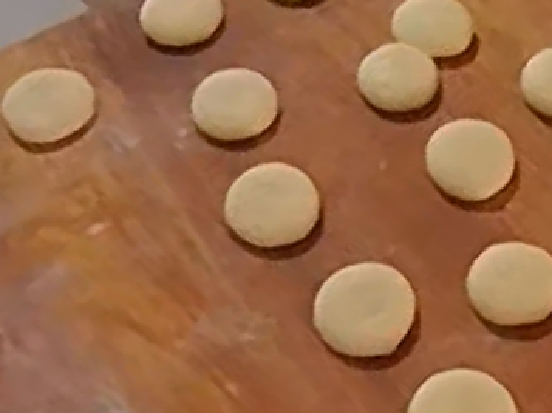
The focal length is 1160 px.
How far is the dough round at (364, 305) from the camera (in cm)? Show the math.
Endpoints: (312, 311), (417, 311)
Actual size ≈ 5.3 cm
Apparent size = 417 - 312 = 105 px
Distance from the camera = focal length × actual size / apparent size = 1160 × 5.3 / 105 = 58.6 cm
